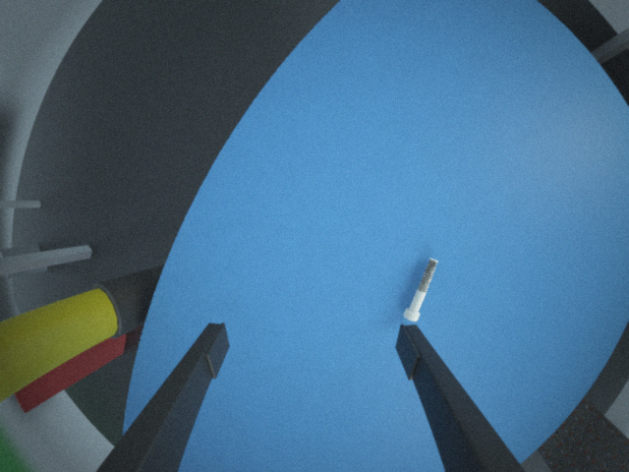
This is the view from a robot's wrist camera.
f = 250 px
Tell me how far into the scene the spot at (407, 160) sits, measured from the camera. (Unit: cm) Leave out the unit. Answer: 21.8
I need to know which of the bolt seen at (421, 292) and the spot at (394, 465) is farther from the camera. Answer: spot at (394, 465)
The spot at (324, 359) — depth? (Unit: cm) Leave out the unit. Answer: 24.3
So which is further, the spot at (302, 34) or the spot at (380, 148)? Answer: spot at (302, 34)
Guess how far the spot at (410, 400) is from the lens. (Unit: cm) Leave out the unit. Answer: 23.5
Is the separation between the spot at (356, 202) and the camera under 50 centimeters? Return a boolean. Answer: true
